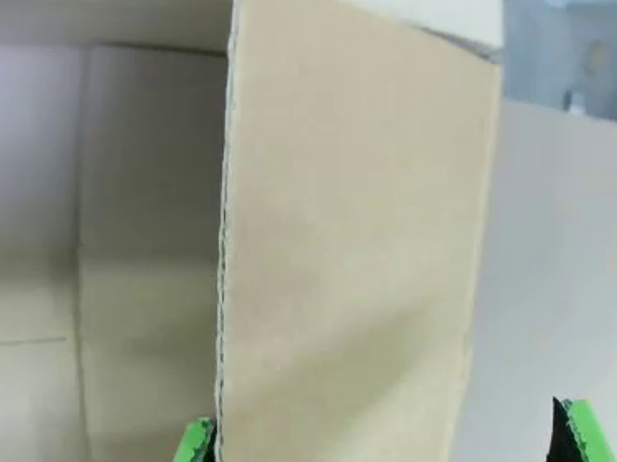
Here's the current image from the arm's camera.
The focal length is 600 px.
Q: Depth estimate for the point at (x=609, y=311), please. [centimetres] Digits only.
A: 42.4
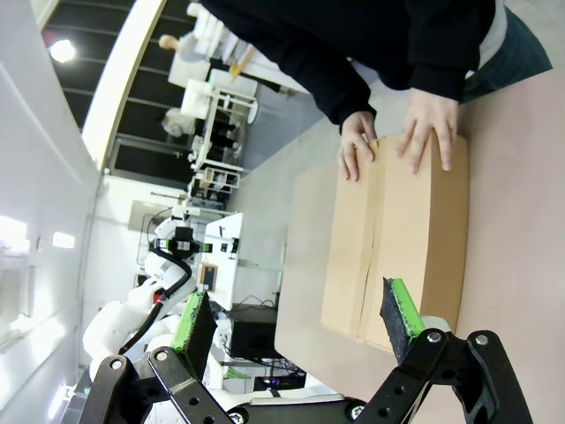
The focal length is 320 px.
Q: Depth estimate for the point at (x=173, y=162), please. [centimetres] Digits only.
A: 481.2
